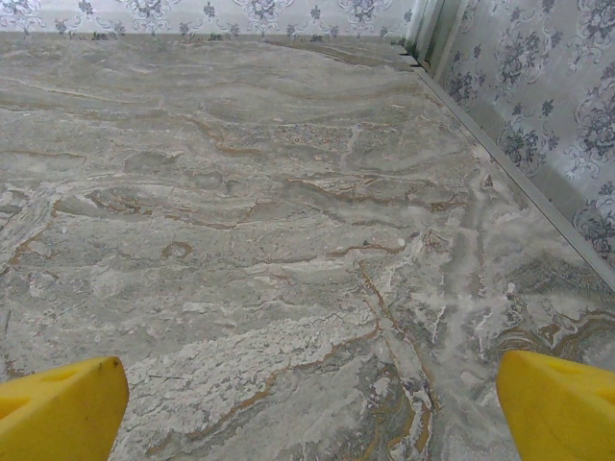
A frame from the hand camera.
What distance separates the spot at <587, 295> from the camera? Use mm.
206 mm.
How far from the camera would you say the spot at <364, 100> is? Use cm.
32.4 cm.
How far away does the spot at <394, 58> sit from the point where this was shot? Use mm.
392 mm.
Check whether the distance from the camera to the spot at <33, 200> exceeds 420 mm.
No.
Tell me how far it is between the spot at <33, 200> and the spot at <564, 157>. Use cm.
39.5 cm.
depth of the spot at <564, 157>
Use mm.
321 mm.
